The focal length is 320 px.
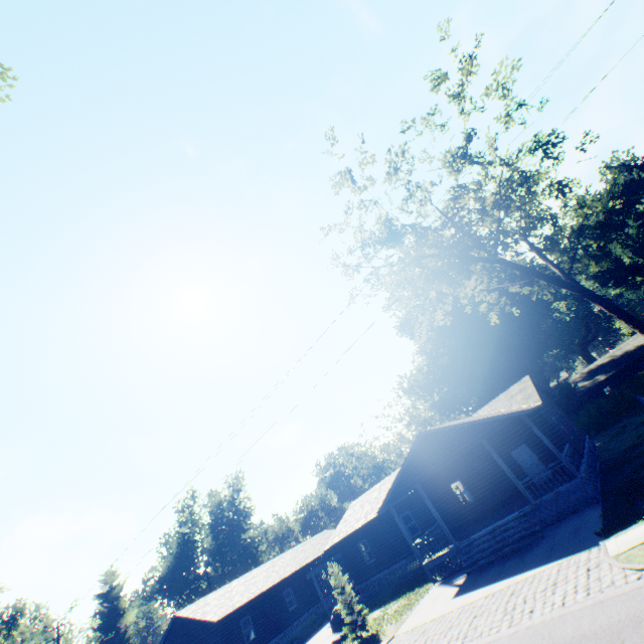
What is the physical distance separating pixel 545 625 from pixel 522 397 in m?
16.1

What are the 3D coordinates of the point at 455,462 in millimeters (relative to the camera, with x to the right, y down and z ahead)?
(9569, 10074, 23109)

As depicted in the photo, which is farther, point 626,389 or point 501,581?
point 626,389

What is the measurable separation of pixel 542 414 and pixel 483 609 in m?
13.1

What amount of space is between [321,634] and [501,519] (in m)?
17.8

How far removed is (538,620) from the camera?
347 inches

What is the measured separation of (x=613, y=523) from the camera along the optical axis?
11406mm

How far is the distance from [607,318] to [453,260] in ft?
271

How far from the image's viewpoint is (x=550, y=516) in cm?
1553

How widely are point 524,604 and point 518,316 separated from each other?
133ft

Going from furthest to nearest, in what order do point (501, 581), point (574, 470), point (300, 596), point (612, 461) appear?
point (300, 596) → point (612, 461) → point (574, 470) → point (501, 581)

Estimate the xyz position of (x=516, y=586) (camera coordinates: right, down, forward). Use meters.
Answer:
(7.02, 9.53, 11.62)

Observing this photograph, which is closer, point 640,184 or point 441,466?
point 441,466

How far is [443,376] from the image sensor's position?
40812 millimetres

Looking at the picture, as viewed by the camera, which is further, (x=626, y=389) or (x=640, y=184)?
(x=640, y=184)

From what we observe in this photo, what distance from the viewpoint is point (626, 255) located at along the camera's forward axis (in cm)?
4109

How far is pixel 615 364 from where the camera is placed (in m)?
41.7

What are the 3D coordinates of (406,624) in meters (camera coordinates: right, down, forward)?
(3.93, 14.13, 15.05)

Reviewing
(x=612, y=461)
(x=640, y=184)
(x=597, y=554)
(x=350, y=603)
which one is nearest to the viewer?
(x=597, y=554)

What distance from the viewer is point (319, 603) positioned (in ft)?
106

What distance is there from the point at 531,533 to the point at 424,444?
6355mm

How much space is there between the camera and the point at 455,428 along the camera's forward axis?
1875 centimetres

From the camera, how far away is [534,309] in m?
48.4
